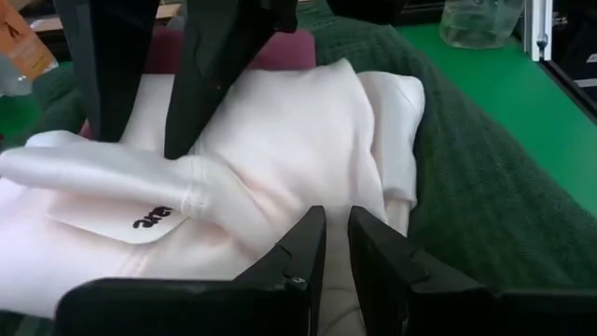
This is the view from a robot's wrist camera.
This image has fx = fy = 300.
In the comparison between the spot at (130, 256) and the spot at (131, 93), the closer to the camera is the spot at (130, 256).
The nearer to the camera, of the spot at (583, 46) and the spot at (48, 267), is the spot at (48, 267).
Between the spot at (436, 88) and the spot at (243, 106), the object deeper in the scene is the spot at (436, 88).
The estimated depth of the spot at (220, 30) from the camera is 10.2 centimeters.
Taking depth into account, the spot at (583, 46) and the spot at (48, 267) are 59.4 centimeters apart.
